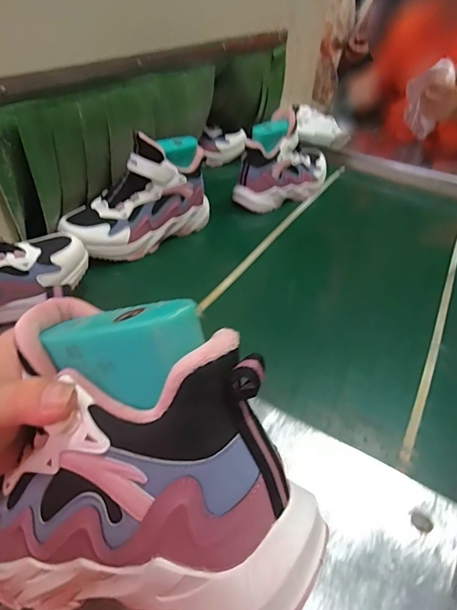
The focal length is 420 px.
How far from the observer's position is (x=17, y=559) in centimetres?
24.4

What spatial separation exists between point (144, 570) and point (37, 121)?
1.770 feet

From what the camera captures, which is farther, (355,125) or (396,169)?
(355,125)

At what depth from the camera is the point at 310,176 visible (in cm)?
89.7

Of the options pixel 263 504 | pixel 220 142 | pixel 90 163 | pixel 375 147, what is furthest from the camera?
pixel 375 147

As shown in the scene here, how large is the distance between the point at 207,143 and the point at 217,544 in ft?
3.09

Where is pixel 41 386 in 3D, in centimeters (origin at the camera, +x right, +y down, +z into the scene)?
(-9.2, 4.0, 20.5)

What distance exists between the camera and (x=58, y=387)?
0.20 meters

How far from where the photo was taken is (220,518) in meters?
0.18

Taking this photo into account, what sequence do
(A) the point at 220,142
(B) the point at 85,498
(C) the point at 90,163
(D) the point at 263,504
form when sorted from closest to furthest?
(D) the point at 263,504
(B) the point at 85,498
(C) the point at 90,163
(A) the point at 220,142

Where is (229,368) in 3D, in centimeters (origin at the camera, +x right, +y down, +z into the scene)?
(0.0, 2.7, 17.9)

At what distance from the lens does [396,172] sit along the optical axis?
102.3 cm

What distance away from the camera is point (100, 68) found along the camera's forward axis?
58.8 cm

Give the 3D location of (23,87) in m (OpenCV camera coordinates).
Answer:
(-0.254, -0.270, 0.517)

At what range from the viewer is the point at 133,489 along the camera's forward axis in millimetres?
190

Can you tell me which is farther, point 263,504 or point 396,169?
point 396,169

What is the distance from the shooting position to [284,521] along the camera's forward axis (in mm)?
189

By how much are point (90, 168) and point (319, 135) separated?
2.102 ft

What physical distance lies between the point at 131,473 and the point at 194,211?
0.60 meters

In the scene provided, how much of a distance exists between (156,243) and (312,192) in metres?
0.40

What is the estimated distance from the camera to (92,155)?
2.116 ft

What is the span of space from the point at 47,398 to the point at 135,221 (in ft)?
1.65

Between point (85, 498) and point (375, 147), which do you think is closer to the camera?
point (85, 498)
